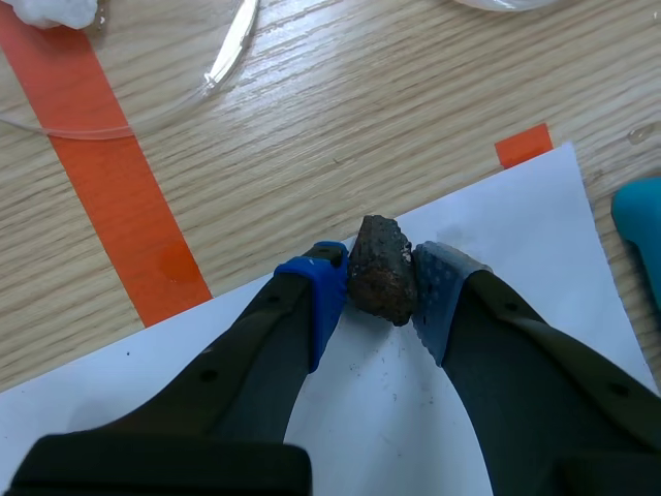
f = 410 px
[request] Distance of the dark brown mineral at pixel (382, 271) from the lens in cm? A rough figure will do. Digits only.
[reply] 12
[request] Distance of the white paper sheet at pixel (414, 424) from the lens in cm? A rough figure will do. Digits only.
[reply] 13
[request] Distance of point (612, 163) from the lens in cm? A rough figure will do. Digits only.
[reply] 13
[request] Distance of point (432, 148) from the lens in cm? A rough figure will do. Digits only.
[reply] 12
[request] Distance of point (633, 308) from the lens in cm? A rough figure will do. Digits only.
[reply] 14
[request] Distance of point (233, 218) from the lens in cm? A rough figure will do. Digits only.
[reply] 11
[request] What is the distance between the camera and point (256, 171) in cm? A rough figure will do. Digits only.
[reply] 11
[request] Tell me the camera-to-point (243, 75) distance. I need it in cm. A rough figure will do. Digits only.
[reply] 11
